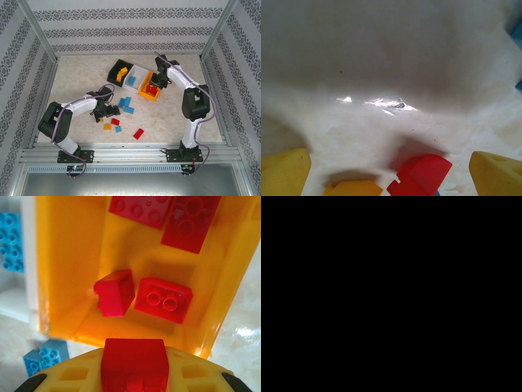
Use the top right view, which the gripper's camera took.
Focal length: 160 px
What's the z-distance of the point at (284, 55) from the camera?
6.9 centimetres.
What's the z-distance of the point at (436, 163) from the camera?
11.8 centimetres.
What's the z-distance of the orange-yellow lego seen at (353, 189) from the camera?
11.5 centimetres.
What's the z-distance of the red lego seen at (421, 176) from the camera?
10.1 centimetres.
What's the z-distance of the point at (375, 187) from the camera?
12.1 centimetres.
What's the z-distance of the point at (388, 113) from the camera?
9.8 centimetres.
